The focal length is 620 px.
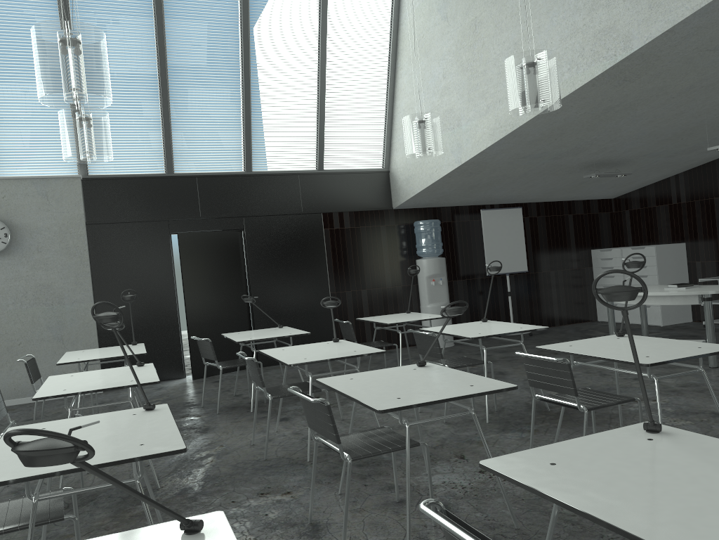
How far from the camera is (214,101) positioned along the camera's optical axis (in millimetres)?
7749

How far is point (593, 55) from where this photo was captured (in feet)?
16.7

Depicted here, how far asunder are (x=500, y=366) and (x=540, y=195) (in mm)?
3508

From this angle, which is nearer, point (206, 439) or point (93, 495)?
point (93, 495)

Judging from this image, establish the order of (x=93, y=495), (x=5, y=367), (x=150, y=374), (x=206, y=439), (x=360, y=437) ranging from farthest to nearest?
(x=5, y=367) > (x=206, y=439) > (x=150, y=374) > (x=93, y=495) > (x=360, y=437)

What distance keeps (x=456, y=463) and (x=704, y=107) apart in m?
4.71

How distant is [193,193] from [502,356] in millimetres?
4330

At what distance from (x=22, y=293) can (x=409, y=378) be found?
216 inches

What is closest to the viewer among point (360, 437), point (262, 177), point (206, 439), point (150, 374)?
point (360, 437)

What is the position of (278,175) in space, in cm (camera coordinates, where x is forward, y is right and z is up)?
(828, -108, 126)

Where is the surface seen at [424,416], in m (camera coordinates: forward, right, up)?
(5.00, 0.52, -1.18)

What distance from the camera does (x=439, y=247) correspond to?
8642 mm

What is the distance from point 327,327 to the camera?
8.49 metres

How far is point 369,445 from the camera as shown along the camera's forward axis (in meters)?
2.96

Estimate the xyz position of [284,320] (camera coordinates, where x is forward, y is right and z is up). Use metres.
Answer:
(8.27, -0.99, -0.67)

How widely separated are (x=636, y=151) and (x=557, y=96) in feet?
12.7

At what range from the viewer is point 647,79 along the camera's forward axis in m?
5.32

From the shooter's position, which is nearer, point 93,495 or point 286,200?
point 93,495

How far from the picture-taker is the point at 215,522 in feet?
5.22

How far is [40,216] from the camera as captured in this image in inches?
277

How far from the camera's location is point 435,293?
8.62 m

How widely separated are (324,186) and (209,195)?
156 cm

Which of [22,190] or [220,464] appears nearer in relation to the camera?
[220,464]
